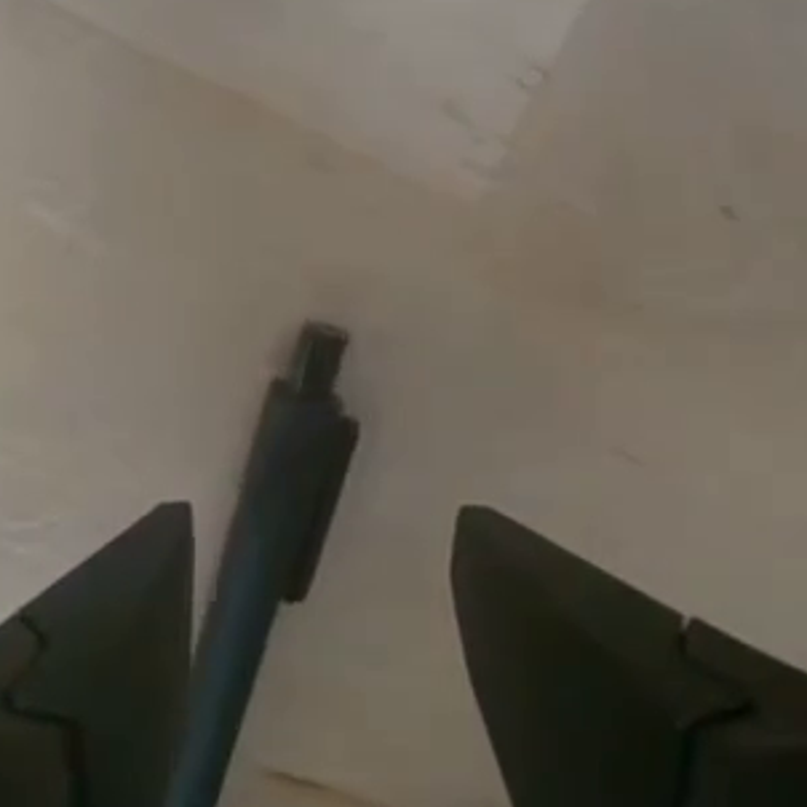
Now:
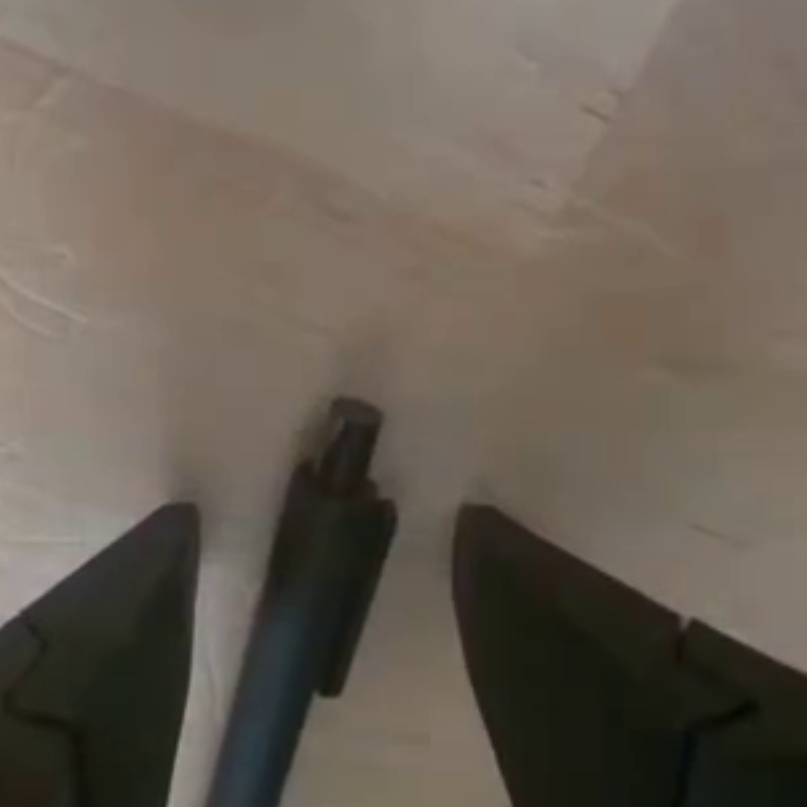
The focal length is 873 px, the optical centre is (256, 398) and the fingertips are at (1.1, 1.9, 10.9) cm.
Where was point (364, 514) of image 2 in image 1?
[330, 428]
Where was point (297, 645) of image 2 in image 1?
[266, 552]
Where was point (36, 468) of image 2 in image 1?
[41, 380]
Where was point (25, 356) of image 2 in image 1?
[41, 275]
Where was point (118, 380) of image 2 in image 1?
[121, 302]
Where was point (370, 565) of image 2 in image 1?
[333, 477]
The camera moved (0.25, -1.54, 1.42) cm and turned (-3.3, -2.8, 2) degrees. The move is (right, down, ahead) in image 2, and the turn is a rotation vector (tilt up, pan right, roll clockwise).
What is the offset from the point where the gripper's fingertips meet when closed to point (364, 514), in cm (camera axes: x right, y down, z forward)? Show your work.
Same point in image 1: (330, 428)
Lens distortion: small
Corrected for the turn = (330, 428) rotated by (3.3, 2.8, -2) degrees = (373, 374)
Shift in y = 374 − 514 = -140 px
Pixels from centre = 374 − 398 = -24 px
Depth = (focal length × move down − pixels from centre × move ahead) / shift = (873 × (-1.54) − (-24) × 1.42) / (-140) = (-1344.42 − (-34.08)) / (-140) = -1310.34 / (-140) = 9.4 cm
Right of the camera = (x − centre x) × depth / focal length = (364 − 256) × 9.4 / 873 = 1.2 cm
Down from the camera = (y − centre y) × depth / focal length = (514 − 398) × 9.4 / 873 = 1.2 cm
From the fingertips = (right, down, depth) − fingertips = (1.2, 1.2, 9.4) − (1.1, 1.9, 10.9) = (0.1, -0.7, -1.5) cm
Between the fingers? maybe
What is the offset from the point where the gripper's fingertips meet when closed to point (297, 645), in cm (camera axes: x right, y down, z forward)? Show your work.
Same point in image 1: (266, 552)
Lens distortion: small
Corrected for the turn = (266, 552) rotated by (3.3, 2.8, -2) degrees = (313, 500)
Shift in y = 500 − 645 = -145 px
Pixels from centre = 500 − 398 = 102 px
Depth = (focal length × move down − pixels from centre × move ahead) / shift = (873 × (-1.54) − 102 × 1.42) / (-145) = (-1344.42 − 144.84) / (-145) = -1489.26 / (-145) = 10.3 cm
Right of the camera = (x − centre x) × depth / focal length = (297 − 256) × 10.3 / 873 = 0.5 cm
Down from the camera = (y − centre y) × depth / focal length = (645 − 398) × 10.3 / 873 = 2.9 cm
From the fingertips = (right, down, depth) − fingertips = (0.5, 2.9, 10.3) − (1.1, 1.9, 10.9) = (-0.6, 1.0, -0.6) cm
Between the fingers? yes
